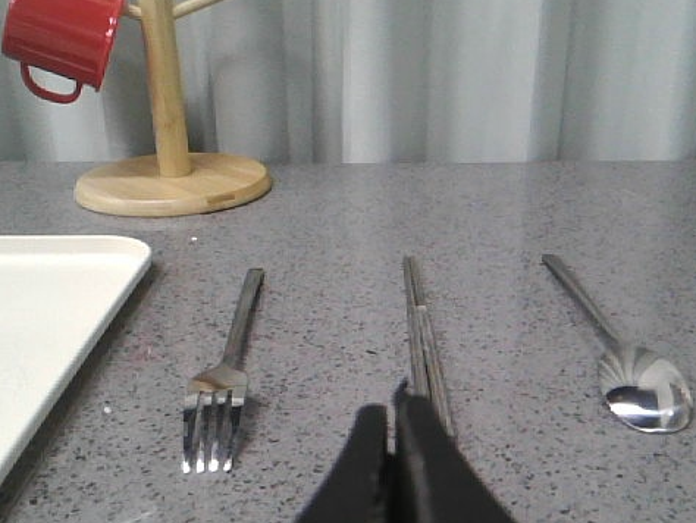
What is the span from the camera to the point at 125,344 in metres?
0.36

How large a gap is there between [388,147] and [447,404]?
1.289 ft

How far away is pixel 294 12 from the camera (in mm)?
627

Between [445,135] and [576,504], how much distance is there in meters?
0.46

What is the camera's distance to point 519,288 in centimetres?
41.0

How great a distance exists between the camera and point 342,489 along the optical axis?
3.38 inches

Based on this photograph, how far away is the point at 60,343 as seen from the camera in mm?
357

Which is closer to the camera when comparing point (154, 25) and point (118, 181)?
point (154, 25)

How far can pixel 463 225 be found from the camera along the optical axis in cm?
51.0

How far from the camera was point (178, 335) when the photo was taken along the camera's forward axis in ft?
1.20

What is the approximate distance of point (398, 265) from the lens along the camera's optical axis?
444 millimetres

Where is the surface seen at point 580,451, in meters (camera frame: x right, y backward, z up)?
(0.089, -0.274, -0.073)

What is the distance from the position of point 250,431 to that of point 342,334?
87 millimetres

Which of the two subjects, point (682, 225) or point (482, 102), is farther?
point (482, 102)

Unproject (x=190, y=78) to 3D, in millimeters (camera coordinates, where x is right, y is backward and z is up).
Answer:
(-138, -645, 161)

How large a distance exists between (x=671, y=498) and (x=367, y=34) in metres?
0.47

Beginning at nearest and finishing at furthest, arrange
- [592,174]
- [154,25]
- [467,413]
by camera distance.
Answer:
[467,413], [154,25], [592,174]

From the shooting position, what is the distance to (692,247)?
0.47 metres

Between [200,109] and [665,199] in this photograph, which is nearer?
[665,199]

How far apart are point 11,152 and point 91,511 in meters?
0.54

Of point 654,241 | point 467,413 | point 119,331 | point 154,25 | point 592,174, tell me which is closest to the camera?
point 467,413

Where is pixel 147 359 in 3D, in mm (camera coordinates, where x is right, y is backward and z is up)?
(-93, -344, -45)

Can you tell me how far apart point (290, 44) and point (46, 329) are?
0.36 meters
